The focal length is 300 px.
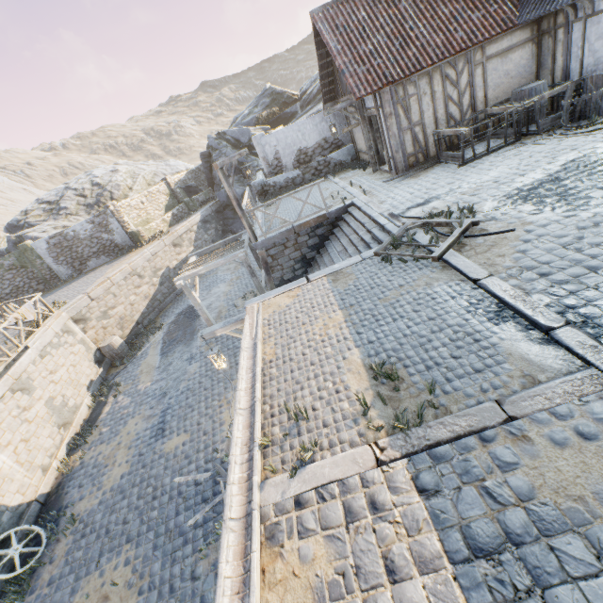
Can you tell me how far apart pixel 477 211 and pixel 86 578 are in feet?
39.7

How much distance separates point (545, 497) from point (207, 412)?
909cm

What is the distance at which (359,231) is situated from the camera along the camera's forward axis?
9.50 metres

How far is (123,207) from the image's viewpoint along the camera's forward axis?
832 inches

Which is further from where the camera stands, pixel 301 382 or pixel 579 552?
pixel 301 382

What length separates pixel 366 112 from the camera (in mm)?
12055

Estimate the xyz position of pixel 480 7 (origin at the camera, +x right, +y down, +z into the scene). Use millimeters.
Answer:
(5837, -9575, 9805)

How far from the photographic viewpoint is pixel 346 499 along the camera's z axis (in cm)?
305

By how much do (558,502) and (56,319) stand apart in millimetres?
17089

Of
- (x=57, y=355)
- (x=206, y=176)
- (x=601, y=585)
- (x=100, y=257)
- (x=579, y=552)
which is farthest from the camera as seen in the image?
(x=206, y=176)

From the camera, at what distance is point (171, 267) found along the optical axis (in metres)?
19.9

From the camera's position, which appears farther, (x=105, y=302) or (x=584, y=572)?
(x=105, y=302)

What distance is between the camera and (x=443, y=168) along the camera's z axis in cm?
1028

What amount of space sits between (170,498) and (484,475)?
7.85m

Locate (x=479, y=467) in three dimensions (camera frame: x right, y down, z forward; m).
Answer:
(1.67, 1.57, 2.84)

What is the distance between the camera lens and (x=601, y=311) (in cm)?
368

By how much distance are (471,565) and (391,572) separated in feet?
2.04

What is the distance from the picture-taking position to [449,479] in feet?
9.37

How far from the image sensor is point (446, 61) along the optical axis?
9.77 metres

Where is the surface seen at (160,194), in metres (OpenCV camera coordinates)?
(-11.25, -8.54, 24.08)

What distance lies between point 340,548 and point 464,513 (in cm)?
114

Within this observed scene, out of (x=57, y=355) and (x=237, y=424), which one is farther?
(x=57, y=355)

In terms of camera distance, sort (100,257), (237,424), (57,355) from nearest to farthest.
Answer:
(237,424)
(57,355)
(100,257)
